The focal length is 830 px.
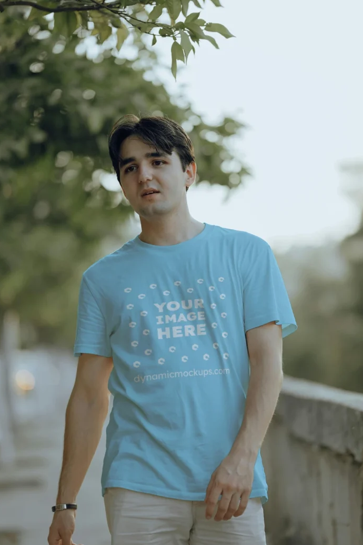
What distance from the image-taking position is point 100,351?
2.87 metres

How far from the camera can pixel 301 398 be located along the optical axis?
16.5ft

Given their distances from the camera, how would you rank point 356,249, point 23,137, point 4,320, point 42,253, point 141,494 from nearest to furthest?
point 141,494 < point 23,137 < point 42,253 < point 4,320 < point 356,249

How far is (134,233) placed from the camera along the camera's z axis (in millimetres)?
21562

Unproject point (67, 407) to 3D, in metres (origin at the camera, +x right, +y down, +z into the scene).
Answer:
(-0.41, 0.49, 3.00)

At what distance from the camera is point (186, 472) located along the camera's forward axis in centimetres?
259

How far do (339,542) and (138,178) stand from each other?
2.50 m

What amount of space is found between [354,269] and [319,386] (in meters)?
44.9

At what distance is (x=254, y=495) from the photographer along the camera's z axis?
8.51 feet

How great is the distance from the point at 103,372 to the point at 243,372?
521 mm

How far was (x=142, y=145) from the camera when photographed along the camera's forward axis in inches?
113

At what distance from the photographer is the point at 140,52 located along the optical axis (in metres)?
6.08

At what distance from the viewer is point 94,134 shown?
5.70 m

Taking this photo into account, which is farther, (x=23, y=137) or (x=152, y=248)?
(x=23, y=137)

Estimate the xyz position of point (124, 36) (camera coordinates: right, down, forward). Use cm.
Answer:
(-24, -100, 353)

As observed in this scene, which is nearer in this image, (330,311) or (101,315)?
(101,315)

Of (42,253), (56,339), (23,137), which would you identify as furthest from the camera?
(56,339)

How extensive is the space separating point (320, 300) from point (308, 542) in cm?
5389

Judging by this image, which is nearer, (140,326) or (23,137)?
(140,326)

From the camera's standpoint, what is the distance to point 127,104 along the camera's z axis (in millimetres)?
5695

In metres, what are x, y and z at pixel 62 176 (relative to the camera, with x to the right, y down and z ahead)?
(-1.33, -1.08, 9.36)

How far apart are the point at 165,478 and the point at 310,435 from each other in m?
2.44

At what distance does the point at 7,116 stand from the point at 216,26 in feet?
9.42
